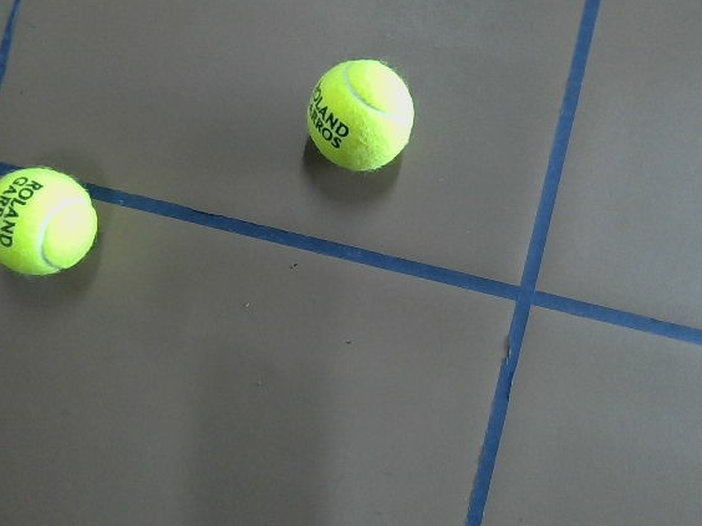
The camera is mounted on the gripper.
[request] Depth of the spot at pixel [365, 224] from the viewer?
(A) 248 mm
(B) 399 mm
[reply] B
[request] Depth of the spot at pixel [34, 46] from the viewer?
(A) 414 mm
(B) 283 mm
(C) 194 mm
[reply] A
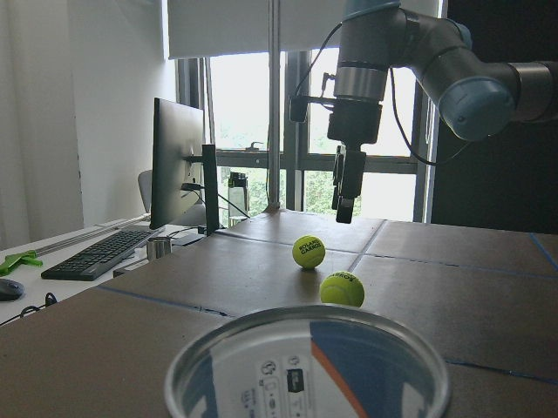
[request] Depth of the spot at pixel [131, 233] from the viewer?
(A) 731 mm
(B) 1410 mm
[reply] B
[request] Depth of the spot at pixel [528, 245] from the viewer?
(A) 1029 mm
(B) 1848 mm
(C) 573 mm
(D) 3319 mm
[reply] A
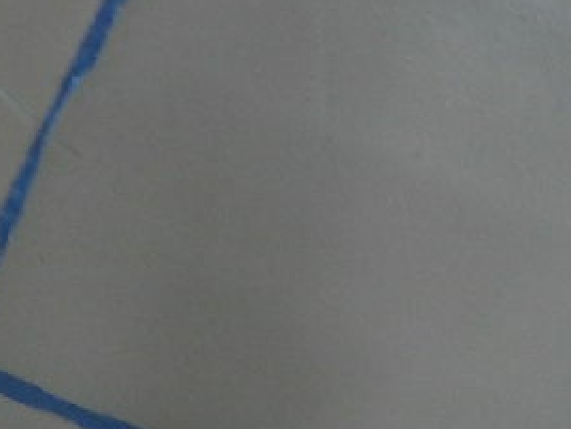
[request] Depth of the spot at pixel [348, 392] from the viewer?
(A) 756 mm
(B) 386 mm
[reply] B
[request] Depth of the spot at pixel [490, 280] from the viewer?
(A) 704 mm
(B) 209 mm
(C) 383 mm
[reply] C
